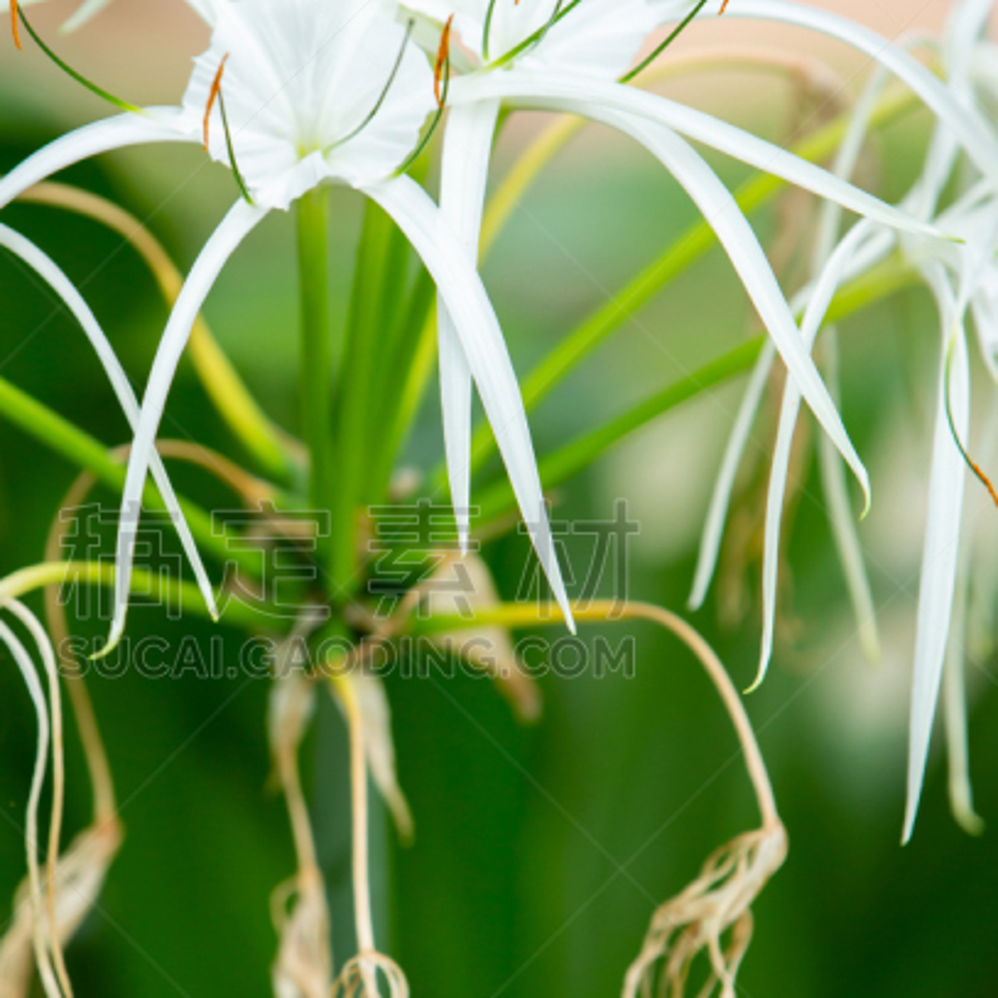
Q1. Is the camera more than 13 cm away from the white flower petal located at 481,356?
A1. Yes.

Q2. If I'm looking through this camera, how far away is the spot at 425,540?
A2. 34.3 cm.

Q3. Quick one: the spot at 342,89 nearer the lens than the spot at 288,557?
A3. Yes.

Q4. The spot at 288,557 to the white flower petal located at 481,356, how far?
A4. 12.0 cm.

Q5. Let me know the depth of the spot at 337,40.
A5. 26.7 cm.

